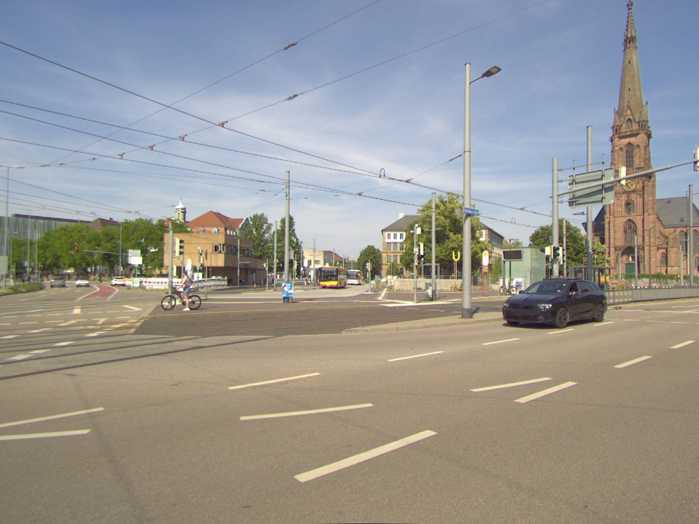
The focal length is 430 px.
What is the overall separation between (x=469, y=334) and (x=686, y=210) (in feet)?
114

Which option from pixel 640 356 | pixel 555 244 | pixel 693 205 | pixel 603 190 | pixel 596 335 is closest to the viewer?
pixel 640 356

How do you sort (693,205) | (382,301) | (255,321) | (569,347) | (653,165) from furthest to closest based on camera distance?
(693,205)
(382,301)
(653,165)
(255,321)
(569,347)

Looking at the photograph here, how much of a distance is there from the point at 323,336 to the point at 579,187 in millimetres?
14883

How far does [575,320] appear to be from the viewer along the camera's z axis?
44.7 feet

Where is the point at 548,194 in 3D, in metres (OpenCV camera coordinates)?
(9.42, -3.10, 20.00)

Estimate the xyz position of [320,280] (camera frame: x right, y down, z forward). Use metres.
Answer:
(-3.88, 2.49, 58.79)

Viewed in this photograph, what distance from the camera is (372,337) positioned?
10211mm

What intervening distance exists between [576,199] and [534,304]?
8930 mm

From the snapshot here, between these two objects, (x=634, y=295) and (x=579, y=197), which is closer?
(x=579, y=197)

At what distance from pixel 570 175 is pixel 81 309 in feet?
73.4

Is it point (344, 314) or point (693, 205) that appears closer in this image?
point (344, 314)

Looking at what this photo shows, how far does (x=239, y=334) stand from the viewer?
37.2 ft

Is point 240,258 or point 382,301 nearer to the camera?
point 382,301

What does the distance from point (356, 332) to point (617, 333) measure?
6630mm

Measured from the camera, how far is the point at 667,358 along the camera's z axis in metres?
7.25

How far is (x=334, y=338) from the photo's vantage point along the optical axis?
10.5m

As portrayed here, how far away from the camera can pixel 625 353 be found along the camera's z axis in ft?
25.2

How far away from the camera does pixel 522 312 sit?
526 inches

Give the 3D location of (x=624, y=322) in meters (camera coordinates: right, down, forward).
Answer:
(8.35, 1.78, 12.65)

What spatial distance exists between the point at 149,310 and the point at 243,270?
59793 millimetres

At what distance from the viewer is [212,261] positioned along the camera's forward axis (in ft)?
210

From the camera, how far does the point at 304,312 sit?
720 inches
